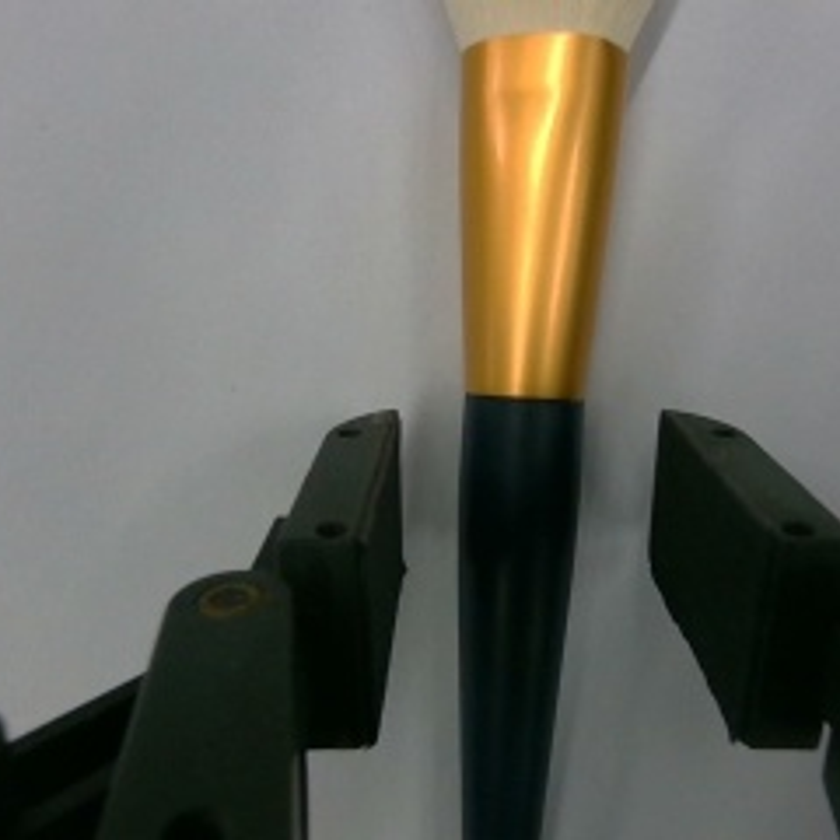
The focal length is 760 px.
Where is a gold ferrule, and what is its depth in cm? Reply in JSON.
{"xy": [544, 78], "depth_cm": 8.5}
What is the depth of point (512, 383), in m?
0.090
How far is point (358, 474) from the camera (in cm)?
8.3
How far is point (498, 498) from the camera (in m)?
0.092
